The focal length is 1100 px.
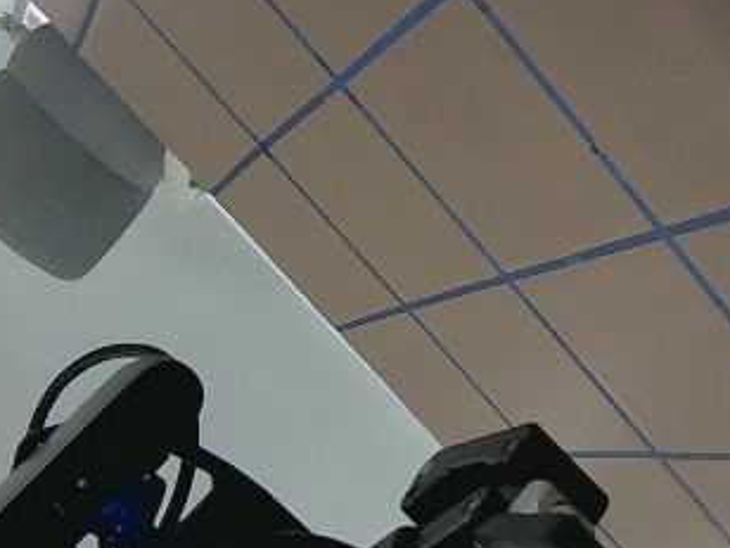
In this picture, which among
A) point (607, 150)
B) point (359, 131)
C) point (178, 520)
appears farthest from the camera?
point (359, 131)

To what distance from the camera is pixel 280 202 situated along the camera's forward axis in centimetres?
129.7

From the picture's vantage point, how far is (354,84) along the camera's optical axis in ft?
3.239

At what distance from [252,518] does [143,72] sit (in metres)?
1.061

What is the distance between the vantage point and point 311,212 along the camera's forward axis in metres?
1.258

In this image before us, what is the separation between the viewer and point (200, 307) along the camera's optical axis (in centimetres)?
250.6

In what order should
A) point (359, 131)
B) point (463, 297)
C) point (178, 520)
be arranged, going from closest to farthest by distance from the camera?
point (178, 520), point (359, 131), point (463, 297)

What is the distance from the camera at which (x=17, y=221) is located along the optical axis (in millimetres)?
2201

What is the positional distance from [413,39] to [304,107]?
24.1cm

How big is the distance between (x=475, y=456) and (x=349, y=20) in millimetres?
693

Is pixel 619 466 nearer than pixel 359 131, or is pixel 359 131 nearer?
pixel 359 131

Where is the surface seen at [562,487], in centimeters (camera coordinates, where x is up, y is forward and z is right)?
(-4.8, 24.3, 4.5)

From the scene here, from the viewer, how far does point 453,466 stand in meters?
0.280

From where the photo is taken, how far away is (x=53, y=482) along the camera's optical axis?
0.303 m

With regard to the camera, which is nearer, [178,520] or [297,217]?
[178,520]

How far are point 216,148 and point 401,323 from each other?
30.2 cm

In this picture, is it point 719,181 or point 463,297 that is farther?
point 463,297

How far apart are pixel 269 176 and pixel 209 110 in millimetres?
98

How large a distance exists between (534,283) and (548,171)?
6.81 inches

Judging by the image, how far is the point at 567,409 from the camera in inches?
45.65

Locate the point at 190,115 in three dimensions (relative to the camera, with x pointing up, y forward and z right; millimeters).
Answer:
(185, 1305, -202)

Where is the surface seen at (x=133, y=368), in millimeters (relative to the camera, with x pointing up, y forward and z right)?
(-28, 321, -67)

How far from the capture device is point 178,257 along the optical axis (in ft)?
8.212
